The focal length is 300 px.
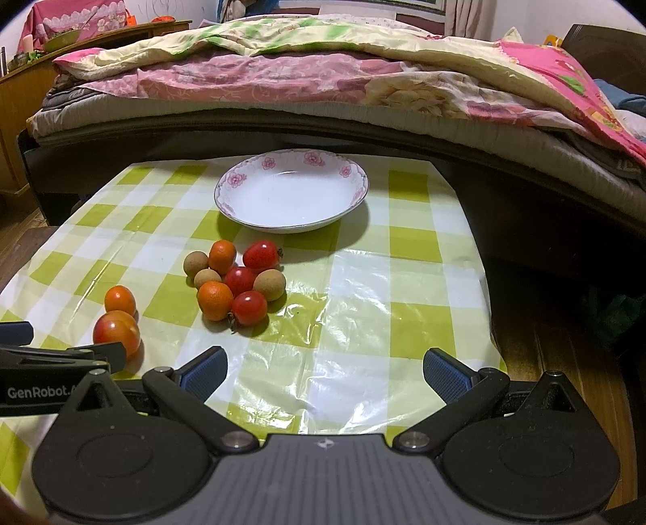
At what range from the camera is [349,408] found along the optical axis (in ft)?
0.65

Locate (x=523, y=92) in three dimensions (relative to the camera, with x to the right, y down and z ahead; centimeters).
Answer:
(29.7, -28.2, 31.1)

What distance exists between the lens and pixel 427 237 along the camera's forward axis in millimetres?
325

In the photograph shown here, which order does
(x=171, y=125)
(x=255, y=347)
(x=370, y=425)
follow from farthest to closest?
1. (x=171, y=125)
2. (x=255, y=347)
3. (x=370, y=425)

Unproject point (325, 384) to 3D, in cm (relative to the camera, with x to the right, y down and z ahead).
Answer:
(0.0, 7.5, 20.9)

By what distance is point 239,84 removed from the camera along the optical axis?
1.097 ft

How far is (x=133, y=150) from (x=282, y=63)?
0.33 m

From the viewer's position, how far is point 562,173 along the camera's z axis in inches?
12.95

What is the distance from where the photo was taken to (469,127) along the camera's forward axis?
33.2 centimetres

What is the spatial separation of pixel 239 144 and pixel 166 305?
0.950 ft

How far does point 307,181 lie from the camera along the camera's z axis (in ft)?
1.26

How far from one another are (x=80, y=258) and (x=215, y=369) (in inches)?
12.63

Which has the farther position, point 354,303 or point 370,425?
point 354,303

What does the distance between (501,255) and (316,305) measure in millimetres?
375

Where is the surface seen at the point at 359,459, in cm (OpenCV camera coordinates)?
(0.7, 3.5, 5.1)

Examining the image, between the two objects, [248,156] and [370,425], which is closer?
[370,425]

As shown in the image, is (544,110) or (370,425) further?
(544,110)

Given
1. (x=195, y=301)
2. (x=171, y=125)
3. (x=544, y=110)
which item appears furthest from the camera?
(x=171, y=125)

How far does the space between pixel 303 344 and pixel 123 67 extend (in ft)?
2.03

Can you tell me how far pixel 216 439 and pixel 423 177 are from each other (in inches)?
16.18

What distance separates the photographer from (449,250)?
1.017 ft

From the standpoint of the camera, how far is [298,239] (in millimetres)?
317

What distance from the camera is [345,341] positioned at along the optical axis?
0.770ft
